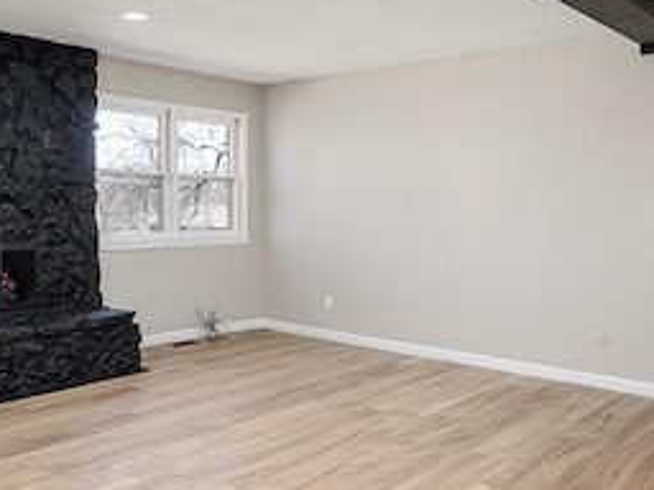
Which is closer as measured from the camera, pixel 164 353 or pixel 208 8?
pixel 208 8

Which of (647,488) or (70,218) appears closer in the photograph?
(647,488)

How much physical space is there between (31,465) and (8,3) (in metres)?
2.67

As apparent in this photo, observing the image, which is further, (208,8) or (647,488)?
(208,8)

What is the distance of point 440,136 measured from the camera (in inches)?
227

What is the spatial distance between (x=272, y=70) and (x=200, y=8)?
1.98 meters

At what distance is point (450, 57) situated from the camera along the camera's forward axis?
5.67m

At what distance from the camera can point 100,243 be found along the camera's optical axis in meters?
5.63

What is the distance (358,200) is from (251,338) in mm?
1621

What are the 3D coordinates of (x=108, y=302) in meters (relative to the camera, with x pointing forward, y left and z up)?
(5.69, 1.85, -0.47)

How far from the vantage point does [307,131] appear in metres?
6.64

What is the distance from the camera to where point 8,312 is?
15.8ft

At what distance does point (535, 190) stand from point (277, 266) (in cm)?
268

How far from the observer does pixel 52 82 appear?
504 cm

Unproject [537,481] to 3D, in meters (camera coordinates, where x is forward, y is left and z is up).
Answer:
(3.35, -0.93, -1.06)

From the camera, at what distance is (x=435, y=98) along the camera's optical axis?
19.0 feet

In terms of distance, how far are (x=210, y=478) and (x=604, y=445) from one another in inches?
81.5

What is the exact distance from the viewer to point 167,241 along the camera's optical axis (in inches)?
243

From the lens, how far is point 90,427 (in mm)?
3836

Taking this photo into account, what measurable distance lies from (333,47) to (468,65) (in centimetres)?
113

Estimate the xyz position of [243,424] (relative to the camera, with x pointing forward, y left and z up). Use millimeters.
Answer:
(3975, 495, -1007)

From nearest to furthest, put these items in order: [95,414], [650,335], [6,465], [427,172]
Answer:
[6,465] → [95,414] → [650,335] → [427,172]

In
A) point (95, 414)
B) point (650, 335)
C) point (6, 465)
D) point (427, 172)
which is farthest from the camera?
point (427, 172)
